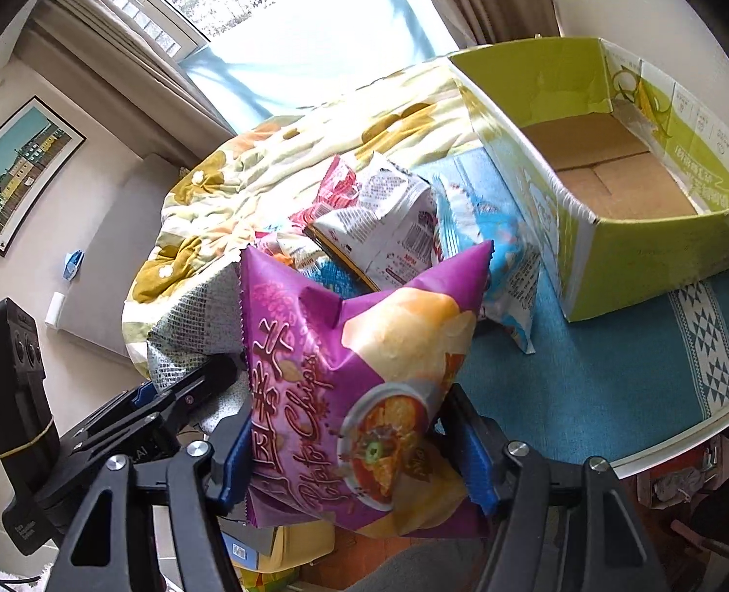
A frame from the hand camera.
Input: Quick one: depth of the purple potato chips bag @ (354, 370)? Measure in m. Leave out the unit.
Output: 0.073
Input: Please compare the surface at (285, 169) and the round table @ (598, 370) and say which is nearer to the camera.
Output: round table @ (598, 370)
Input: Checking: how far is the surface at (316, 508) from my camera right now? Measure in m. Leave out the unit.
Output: 0.076
